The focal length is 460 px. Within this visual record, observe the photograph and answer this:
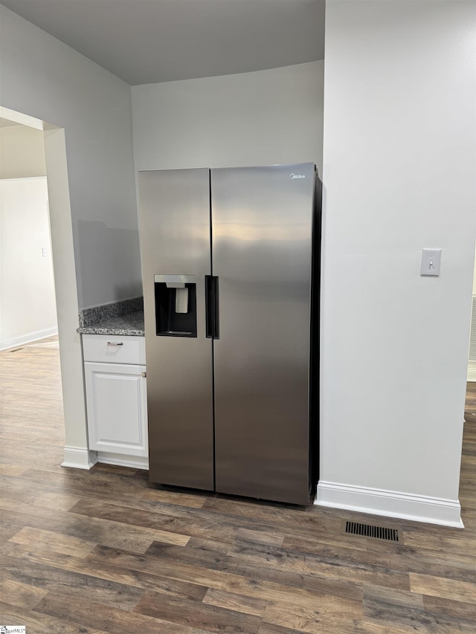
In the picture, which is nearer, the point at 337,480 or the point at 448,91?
the point at 448,91

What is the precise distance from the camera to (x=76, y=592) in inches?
73.3

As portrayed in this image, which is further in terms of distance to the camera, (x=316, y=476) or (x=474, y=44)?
(x=316, y=476)

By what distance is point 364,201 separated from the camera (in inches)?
88.0

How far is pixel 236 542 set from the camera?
2.16 m

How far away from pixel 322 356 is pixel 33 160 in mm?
4982

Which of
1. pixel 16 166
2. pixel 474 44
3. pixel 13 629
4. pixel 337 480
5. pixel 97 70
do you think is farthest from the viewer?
pixel 16 166

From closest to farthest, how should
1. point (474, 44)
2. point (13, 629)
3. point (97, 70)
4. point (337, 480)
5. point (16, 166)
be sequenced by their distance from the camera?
point (13, 629), point (474, 44), point (337, 480), point (97, 70), point (16, 166)

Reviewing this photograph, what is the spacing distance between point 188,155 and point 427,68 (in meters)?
1.71

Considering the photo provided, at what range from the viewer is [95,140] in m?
2.94

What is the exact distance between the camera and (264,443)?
2.42m

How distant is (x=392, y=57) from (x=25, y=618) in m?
2.80

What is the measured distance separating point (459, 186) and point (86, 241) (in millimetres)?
2104

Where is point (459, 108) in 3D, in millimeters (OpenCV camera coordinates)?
(990, -932, 2061)

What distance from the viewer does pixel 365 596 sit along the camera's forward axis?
71.8 inches

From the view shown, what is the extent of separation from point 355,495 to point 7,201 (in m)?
5.78

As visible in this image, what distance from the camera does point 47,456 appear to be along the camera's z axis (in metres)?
3.08

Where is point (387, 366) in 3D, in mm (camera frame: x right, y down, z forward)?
(748, 250, 2309)

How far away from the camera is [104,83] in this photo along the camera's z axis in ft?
9.93

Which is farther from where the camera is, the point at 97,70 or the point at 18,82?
the point at 97,70

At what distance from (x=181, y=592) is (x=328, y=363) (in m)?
1.24

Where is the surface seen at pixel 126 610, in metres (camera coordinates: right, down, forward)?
(-0.43, 1.13, 1.77)

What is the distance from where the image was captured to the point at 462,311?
7.13 feet
